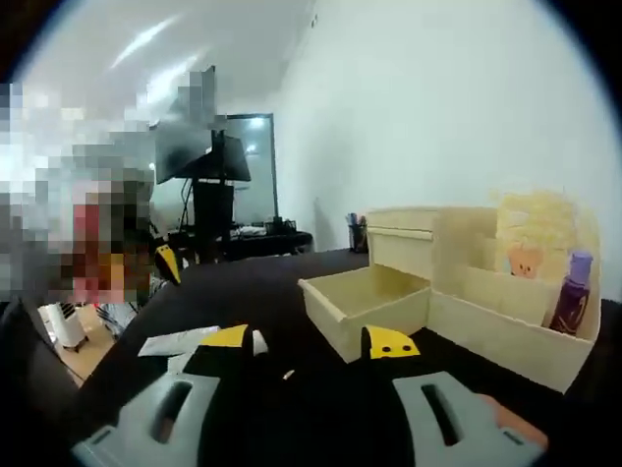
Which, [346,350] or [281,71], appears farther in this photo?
[281,71]

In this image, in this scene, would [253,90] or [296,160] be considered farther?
[253,90]

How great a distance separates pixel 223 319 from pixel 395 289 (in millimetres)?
269

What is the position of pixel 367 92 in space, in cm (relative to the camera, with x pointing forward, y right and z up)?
(63.2, 21.5, 53.0)

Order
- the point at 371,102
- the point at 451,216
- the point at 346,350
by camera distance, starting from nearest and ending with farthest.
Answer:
the point at 346,350 → the point at 451,216 → the point at 371,102

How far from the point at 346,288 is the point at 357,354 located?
5.26 inches

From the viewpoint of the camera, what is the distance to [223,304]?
330 mm

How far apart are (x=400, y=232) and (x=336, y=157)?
0.799 m

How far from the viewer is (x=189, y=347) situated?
0.173 meters

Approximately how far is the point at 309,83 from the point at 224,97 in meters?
1.370

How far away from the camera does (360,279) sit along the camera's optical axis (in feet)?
1.038

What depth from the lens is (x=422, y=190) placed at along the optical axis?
1.665 feet

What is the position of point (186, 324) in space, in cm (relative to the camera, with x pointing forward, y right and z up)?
(24.5, -18.4, -13.5)

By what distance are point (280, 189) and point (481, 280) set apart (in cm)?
227.5

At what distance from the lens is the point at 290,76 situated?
4.869 feet

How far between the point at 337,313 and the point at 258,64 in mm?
2165

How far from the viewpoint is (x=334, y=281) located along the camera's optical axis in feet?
0.985

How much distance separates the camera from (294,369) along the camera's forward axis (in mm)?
170

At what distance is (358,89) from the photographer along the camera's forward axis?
68.3 cm

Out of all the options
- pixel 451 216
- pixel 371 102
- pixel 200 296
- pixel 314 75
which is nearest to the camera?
pixel 451 216

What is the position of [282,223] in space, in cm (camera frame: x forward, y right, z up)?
(146.2, -20.2, 7.0)

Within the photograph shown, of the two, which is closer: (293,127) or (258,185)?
(293,127)

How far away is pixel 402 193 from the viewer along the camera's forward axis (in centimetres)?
58.8
